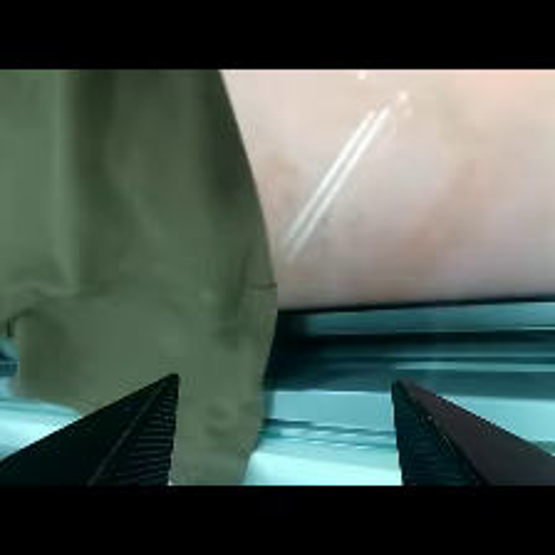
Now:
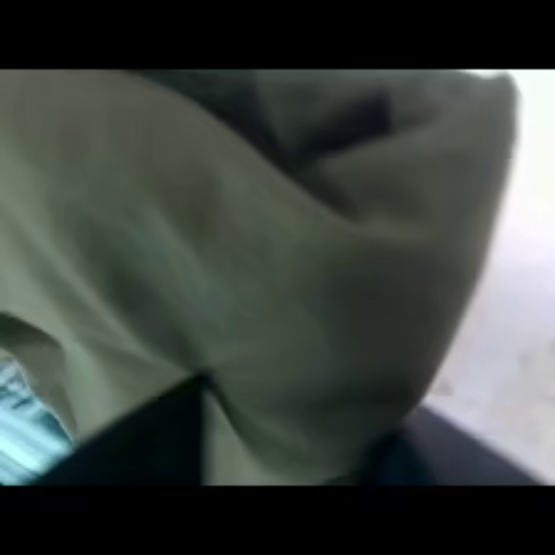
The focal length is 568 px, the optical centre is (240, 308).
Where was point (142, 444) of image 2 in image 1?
on the gripper
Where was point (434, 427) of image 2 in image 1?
on the gripper
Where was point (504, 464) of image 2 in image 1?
on the gripper
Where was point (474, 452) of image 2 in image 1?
on the gripper
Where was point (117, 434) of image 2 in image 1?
on the gripper
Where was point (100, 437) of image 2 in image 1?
on the gripper
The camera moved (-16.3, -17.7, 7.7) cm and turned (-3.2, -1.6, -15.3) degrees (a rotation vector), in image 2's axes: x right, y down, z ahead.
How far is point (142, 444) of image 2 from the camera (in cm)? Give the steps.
Match in image 1: it moves with the camera, so can't triangulate
Estimated depth ~ 11.7 cm
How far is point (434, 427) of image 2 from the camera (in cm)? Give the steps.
Match in image 1: it moves with the camera, so can't triangulate
Estimated depth ~ 12.6 cm
